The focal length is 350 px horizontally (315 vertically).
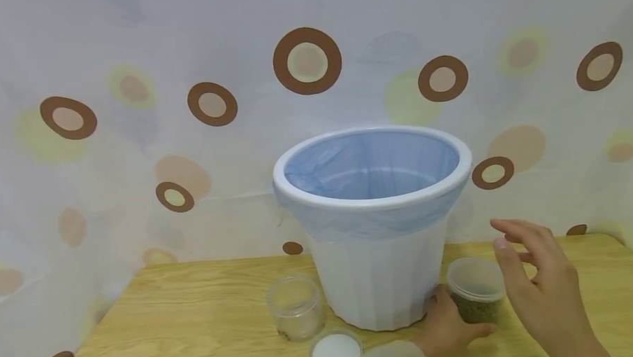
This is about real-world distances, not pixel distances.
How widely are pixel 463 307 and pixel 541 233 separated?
0.231 metres

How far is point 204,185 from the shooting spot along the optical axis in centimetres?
65.5

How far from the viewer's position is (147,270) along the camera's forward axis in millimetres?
761

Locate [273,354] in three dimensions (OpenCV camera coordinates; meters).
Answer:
(-0.067, 0.301, 0.522)

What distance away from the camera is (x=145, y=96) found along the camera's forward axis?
0.582m

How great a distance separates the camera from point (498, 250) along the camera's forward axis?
1.023 feet

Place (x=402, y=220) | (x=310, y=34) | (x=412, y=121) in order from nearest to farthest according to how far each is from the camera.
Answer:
(x=402, y=220) → (x=310, y=34) → (x=412, y=121)

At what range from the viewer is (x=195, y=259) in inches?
29.67

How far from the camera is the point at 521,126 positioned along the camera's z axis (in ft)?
1.814

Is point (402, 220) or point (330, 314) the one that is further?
point (330, 314)

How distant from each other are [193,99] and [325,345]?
1.517ft

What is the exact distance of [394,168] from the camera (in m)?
0.576

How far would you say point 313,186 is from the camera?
531mm

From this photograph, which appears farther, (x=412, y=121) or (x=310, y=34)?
(x=412, y=121)

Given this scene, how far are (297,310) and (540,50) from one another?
0.570m

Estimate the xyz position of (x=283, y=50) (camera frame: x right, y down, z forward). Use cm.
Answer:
(-4.6, -20.2, 51.5)

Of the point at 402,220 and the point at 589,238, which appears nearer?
the point at 402,220

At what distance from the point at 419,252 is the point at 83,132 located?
1.827 feet

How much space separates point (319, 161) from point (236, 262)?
330 mm

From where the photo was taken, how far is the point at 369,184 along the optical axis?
1.985 feet

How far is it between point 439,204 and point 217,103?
36.6 centimetres

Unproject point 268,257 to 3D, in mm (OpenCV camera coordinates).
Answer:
(-101, 185, 726)

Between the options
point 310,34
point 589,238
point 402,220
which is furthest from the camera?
point 589,238
